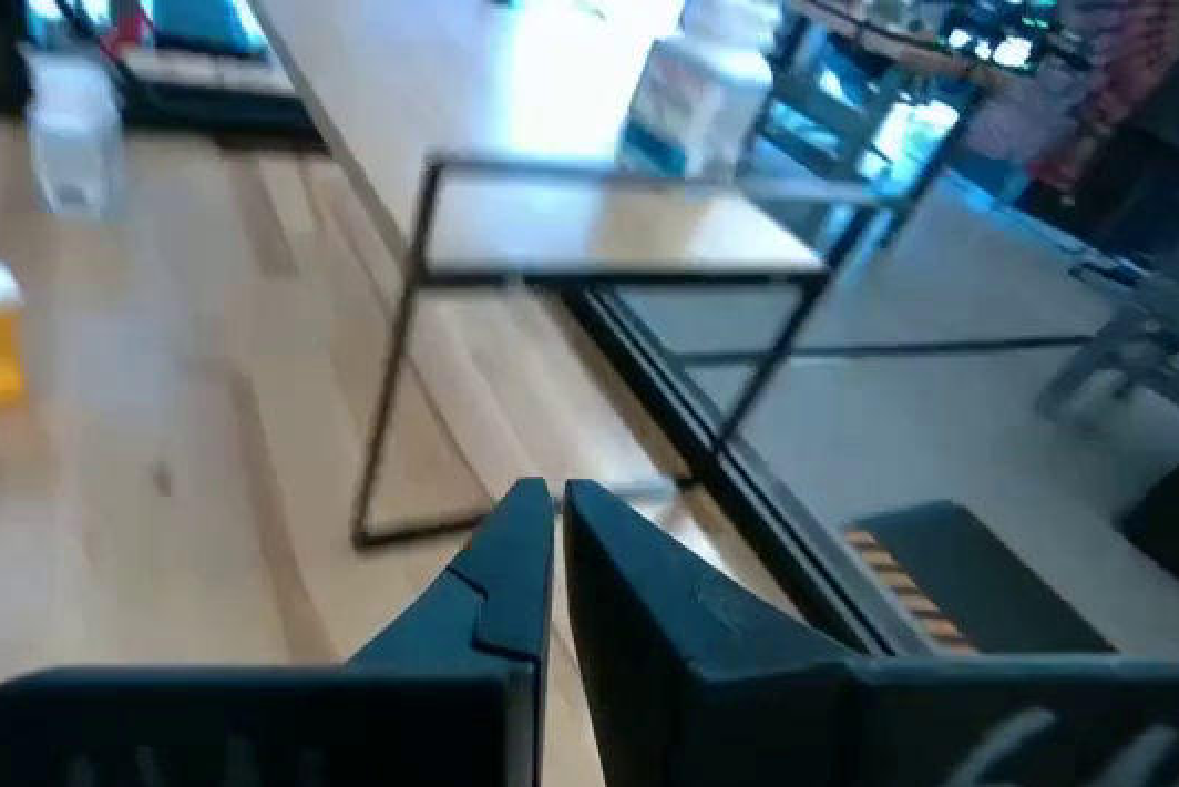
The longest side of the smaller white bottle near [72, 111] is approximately 9.2 centimeters.
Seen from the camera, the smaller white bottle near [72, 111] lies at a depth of 41.4 centimeters.
